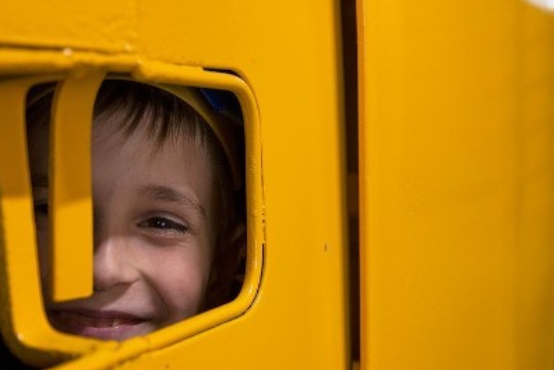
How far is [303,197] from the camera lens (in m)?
0.94

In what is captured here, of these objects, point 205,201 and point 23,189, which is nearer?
point 23,189

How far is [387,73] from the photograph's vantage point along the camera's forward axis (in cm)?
101

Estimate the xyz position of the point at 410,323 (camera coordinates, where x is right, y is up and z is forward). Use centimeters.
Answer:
(22, -22, 113)

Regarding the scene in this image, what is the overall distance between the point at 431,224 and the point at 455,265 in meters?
0.16

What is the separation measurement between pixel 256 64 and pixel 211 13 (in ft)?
0.30

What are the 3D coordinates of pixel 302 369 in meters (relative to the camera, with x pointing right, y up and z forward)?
(0.03, -0.25, 0.96)

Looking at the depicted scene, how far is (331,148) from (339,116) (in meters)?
0.05

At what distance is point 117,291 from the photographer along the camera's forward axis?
94 centimetres

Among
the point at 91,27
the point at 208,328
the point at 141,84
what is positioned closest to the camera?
the point at 91,27

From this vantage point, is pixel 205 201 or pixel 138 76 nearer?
pixel 138 76

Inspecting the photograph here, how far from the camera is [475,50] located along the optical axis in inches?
52.3

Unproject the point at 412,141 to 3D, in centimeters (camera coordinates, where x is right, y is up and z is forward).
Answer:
(21, 7, 109)

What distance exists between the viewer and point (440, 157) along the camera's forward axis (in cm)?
119

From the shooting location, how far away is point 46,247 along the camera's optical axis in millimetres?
954

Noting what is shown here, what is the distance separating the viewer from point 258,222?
859 mm

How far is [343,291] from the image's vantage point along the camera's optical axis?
105 cm

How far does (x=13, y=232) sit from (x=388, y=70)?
0.57 metres

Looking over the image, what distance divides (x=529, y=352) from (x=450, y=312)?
0.74m

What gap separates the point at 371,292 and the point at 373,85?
29 cm

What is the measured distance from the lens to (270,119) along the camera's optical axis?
0.87 meters

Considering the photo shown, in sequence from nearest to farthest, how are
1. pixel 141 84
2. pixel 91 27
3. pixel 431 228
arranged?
pixel 91 27 < pixel 141 84 < pixel 431 228
